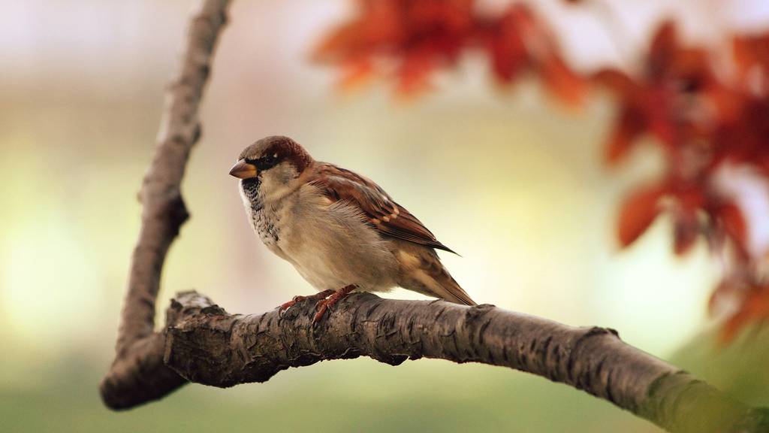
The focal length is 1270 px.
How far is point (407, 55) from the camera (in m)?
0.737
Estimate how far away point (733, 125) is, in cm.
66.3
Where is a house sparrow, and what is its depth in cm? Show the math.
Position in the image: (336, 228)
Opposite edges: (234, 165), (474, 304)
Span in pixels = √((474 − 234)² + (304 − 165)²) = 277 px
Actual span ≈ 14.5 cm
Depth = focal length × actual span ÷ span in pixels = 1270 × 14.5 ÷ 277 = 66.5 cm
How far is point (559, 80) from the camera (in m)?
0.720
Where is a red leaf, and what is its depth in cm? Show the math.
Position in the image: (639, 213)
Opposite edges: (619, 244), (657, 185)
Span in pixels = √((657 − 619)² + (244 − 185)²) = 70 px
Actual span ≈ 3.7 cm
Depth = focal length × actual span ÷ span in pixels = 1270 × 3.7 ÷ 70 = 67.1 cm
